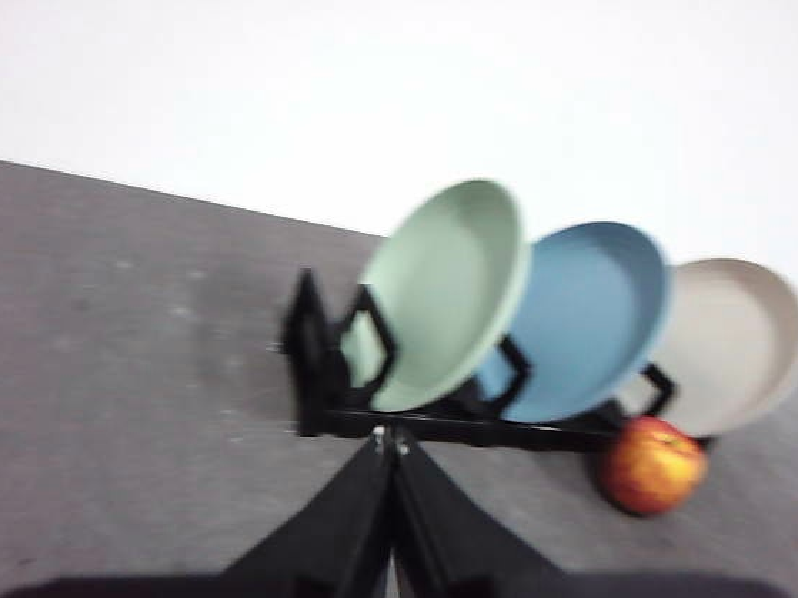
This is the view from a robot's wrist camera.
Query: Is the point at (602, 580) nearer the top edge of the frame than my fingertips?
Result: No.
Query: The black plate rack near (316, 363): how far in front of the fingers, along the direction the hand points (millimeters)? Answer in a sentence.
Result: The remaining forward travel before the fingers are even with the black plate rack near (316, 363) is 315 millimeters.
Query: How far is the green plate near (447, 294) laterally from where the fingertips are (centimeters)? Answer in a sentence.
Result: The lateral move that lines the hand up with the green plate near (447, 294) is 4.5 centimeters to the right.
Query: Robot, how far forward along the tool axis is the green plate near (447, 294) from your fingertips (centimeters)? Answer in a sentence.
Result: The approach-axis offset between the TCP and the green plate near (447, 294) is 39.1 centimeters.
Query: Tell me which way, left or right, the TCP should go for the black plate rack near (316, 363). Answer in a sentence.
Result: The black plate rack near (316, 363) is positioned to the gripper's left.
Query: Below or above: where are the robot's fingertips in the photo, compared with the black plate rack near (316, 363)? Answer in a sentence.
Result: The robot's fingertips appear below the black plate rack near (316, 363) in the photo.
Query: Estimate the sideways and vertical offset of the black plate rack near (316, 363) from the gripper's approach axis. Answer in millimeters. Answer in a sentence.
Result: The alignment correction needed for the black plate rack near (316, 363) in the gripper's own frame is 54 millimeters to the left and 119 millimeters down.
